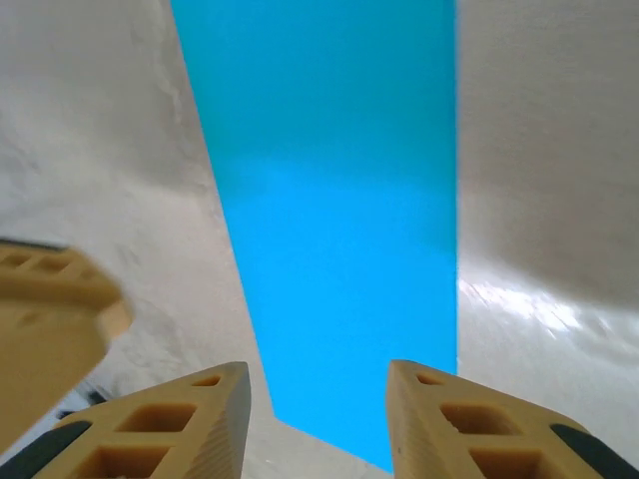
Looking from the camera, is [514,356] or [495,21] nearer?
[495,21]

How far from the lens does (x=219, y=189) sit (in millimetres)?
170

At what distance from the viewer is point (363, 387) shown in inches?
6.36

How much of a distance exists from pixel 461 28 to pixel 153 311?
0.845 feet

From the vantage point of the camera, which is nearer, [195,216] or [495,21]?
[495,21]

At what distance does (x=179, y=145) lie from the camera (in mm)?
176

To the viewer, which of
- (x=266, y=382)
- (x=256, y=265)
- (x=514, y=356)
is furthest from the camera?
(x=266, y=382)

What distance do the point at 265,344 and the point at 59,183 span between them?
21.5 cm

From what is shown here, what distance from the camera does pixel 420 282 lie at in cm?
12.3

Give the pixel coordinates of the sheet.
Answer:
[339,200]

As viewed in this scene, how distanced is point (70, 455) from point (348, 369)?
0.12m

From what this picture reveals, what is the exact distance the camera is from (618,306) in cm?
9.1

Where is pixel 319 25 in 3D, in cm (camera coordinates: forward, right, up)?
(11.0, 0.1, 6.0)

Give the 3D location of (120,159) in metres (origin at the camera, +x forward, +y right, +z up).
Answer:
(0.216, -0.109, 0.043)

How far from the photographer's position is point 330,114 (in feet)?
0.39

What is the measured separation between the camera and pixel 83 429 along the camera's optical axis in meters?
0.06

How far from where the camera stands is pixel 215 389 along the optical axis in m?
0.08

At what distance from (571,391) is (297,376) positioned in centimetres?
11.8
